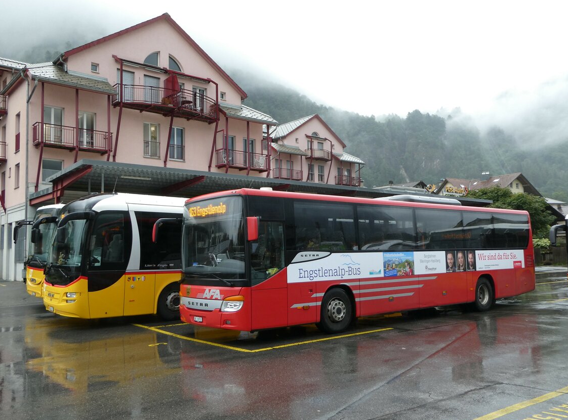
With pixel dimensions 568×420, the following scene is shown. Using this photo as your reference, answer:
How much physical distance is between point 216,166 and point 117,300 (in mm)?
21931

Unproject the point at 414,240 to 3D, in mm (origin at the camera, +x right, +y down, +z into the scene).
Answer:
(3281, 764, 12318)

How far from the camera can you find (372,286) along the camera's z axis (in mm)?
11147

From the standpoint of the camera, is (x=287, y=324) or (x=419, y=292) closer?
(x=287, y=324)

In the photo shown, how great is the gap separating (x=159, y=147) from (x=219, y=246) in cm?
2246

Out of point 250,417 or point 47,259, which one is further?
point 47,259

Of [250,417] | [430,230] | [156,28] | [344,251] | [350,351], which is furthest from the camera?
[156,28]

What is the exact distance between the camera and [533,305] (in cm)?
1526

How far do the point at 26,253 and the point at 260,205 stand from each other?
20877mm

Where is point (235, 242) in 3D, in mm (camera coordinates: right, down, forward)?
(-905, 610, 9135)

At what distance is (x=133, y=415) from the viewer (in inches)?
213

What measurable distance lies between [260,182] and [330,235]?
13.0 m

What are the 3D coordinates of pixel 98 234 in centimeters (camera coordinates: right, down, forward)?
(-433, 57, 1153)

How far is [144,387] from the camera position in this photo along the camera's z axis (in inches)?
257

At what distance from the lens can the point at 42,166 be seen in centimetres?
2602

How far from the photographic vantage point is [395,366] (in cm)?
744

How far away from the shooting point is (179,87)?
30.5m

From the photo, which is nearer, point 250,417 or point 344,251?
point 250,417

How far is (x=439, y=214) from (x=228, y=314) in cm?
684

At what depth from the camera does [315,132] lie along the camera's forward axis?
2079 inches

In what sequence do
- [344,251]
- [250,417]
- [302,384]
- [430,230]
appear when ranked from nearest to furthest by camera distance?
1. [250,417]
2. [302,384]
3. [344,251]
4. [430,230]

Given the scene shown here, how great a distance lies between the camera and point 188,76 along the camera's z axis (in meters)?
31.2

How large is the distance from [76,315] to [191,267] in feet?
10.7
